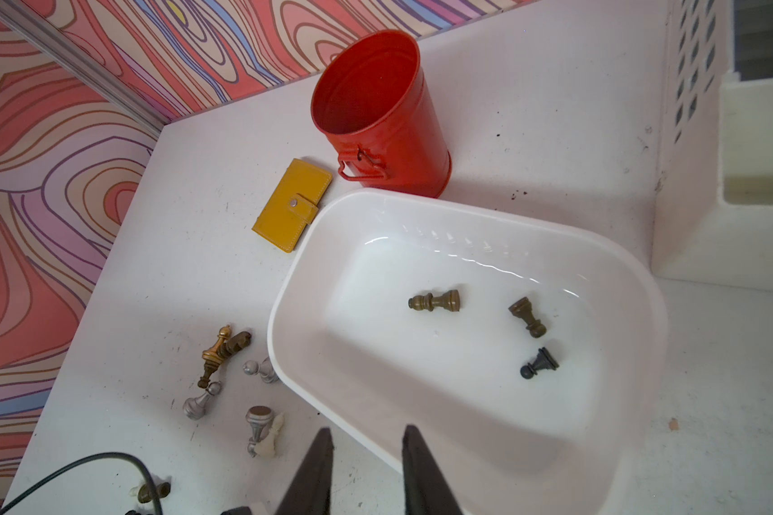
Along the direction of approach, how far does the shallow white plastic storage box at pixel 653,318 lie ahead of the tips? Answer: 65 millimeters more.
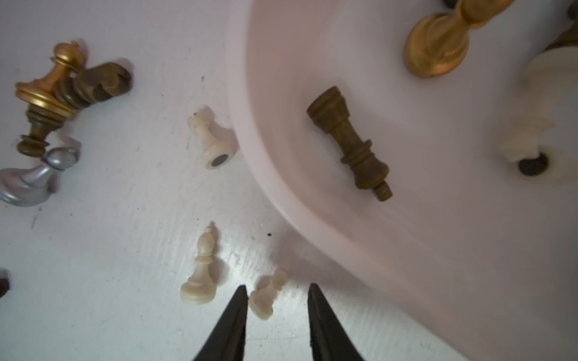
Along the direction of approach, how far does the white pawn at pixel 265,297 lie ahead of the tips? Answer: 18 millimeters more.
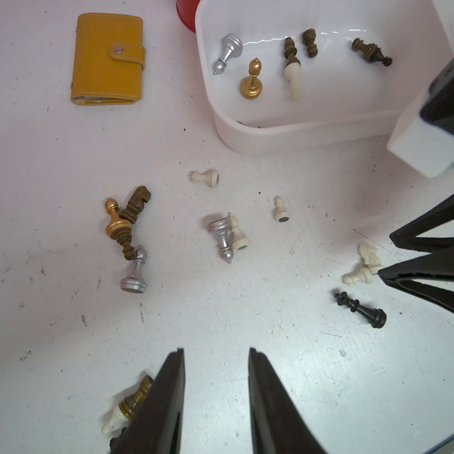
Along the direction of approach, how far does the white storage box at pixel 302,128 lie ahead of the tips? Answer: 170 millimeters more.
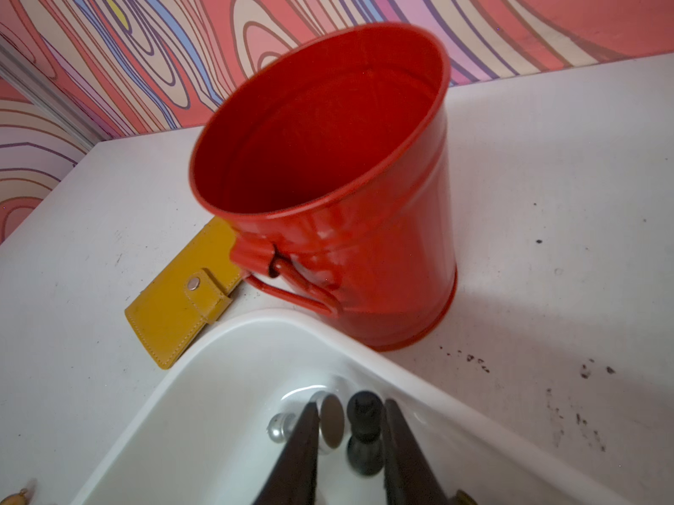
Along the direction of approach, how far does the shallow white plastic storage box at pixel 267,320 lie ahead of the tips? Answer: 35 millimeters more.
